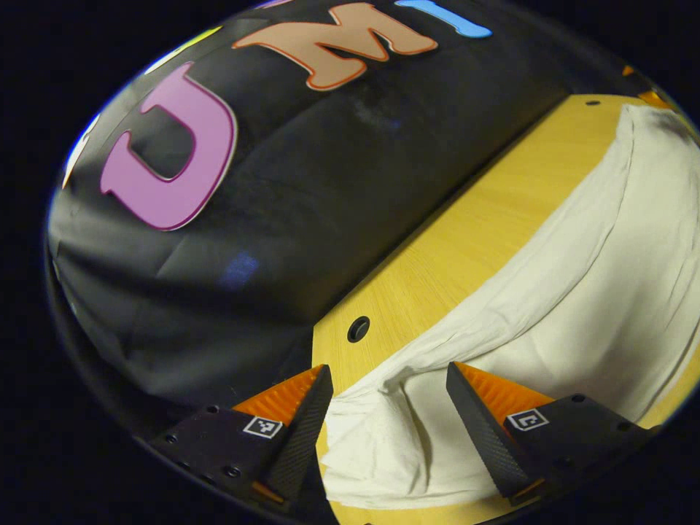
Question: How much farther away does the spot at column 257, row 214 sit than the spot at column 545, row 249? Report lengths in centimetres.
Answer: 19.4 cm.

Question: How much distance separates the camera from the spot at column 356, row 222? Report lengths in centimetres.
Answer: 40.8 cm.

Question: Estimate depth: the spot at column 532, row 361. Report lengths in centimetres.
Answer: 11.5 cm.

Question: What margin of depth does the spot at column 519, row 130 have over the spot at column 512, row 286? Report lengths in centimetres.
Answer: 18.2 cm.

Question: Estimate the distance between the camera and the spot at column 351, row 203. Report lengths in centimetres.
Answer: 38.9 cm.

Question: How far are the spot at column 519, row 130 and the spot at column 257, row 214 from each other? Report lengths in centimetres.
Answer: 60.0 cm.

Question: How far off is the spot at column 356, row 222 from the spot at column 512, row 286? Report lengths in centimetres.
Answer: 29.1 cm.

